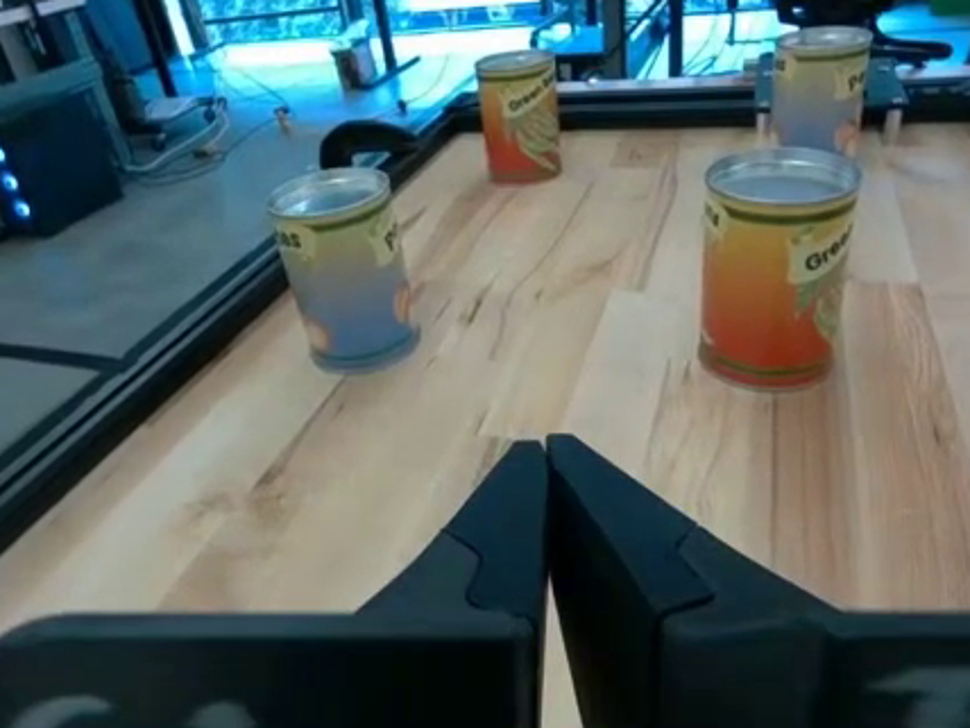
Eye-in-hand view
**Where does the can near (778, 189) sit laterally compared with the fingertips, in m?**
0.123 to the right

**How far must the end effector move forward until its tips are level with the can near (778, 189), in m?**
0.227

